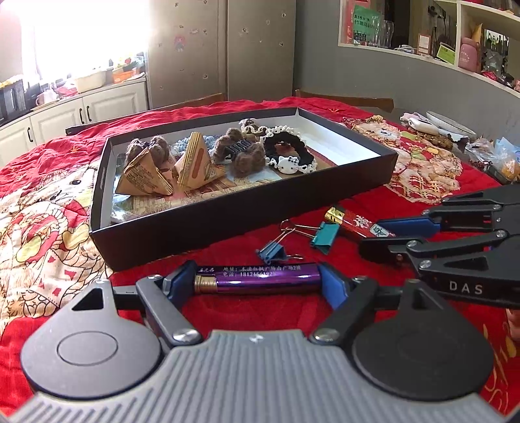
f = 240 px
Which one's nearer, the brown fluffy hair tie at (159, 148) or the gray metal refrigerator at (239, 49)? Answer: brown fluffy hair tie
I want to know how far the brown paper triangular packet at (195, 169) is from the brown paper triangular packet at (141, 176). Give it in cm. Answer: 5.4
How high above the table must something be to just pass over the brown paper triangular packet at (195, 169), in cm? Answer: 5.0
